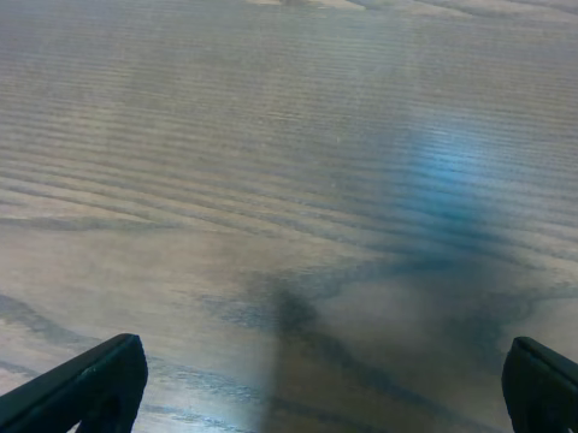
Prompt: Roughly how far is the spot at (x=25, y=315) from the spot at (x=395, y=395) in the actual scene (m)?
Response: 0.181 m

Prompt: Measure the spot at (x=255, y=353) to the spot at (x=342, y=371), straight line. I need it in m.
Response: 0.040 m

Prompt: Can you tell how far the spot at (x=342, y=371) is from the camera (m)?
Response: 0.171 m

